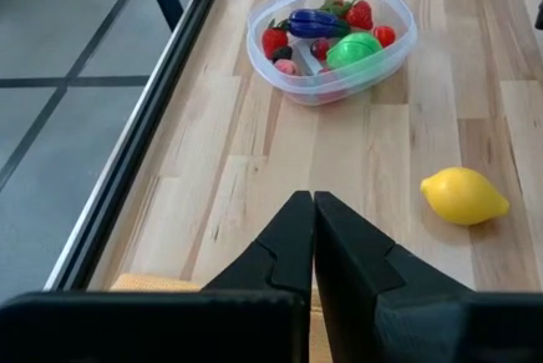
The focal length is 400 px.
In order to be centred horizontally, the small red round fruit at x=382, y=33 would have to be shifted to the left.
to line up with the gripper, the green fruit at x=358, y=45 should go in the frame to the left.
